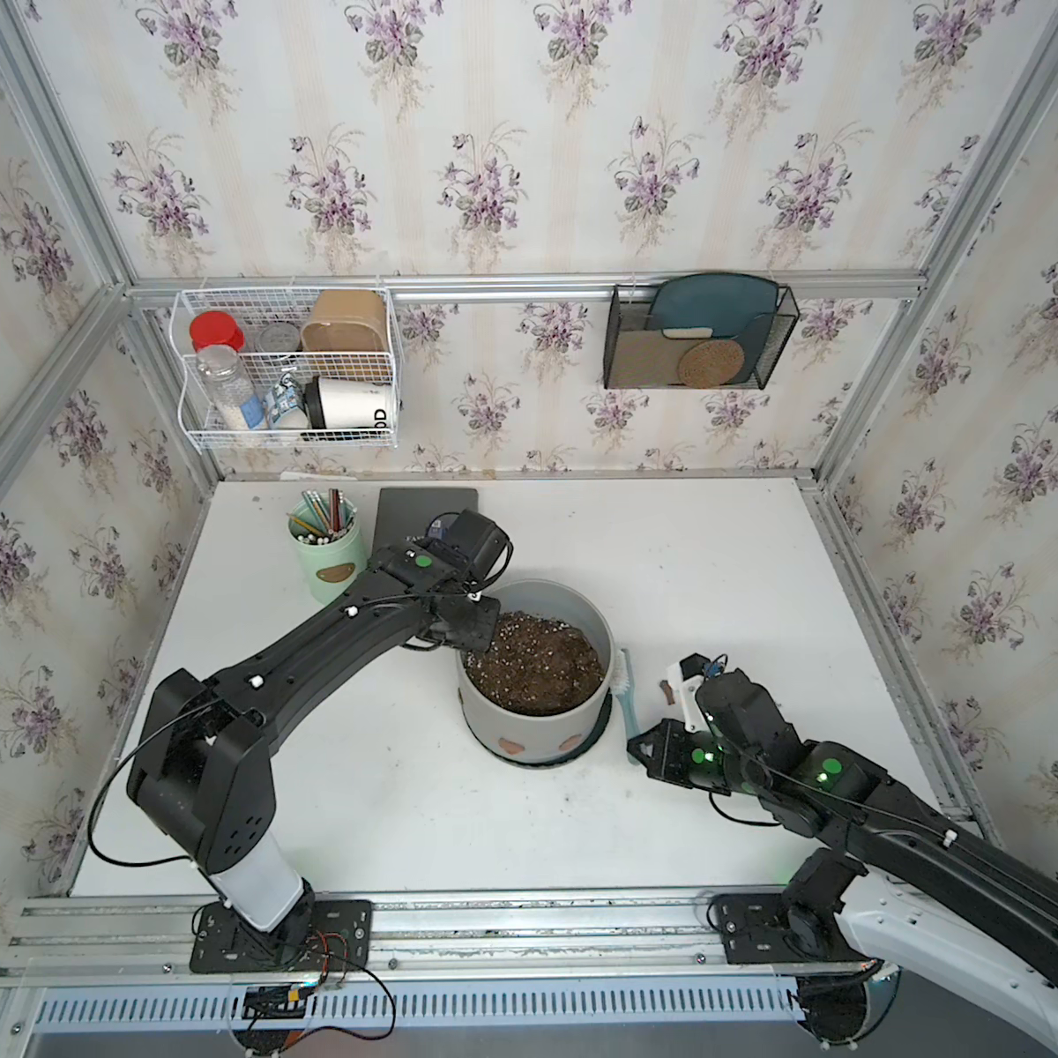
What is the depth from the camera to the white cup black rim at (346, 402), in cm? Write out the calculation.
Edges: (302, 402), (391, 402)
True span ≈ 12.5 cm
Span in pixels = 391 - 302 = 89 px
Focal length ≈ 640 px
Depth = focal length × true span / span in pixels = 640 × 12.5 / 89 = 89.9 cm
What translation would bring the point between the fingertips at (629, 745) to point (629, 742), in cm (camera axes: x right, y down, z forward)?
0.0, -0.5, -0.6
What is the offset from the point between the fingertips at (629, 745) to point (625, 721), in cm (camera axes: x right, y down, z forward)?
0.1, -2.2, 2.6
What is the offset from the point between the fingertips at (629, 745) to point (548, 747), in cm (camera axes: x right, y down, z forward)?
-9.9, 0.6, 1.2
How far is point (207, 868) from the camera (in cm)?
44.4
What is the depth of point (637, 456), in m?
1.245
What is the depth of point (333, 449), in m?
1.232
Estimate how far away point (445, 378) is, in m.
1.116
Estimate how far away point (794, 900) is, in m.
0.672
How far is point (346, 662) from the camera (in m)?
0.630
